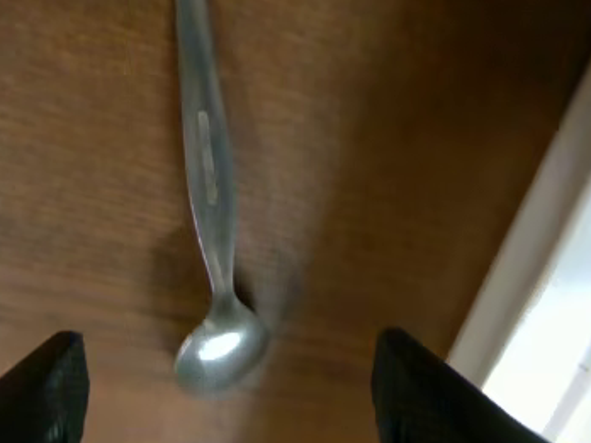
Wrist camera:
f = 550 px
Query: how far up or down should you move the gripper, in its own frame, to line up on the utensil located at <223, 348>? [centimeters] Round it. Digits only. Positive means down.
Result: 5
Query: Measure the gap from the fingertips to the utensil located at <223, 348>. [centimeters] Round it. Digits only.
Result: 7
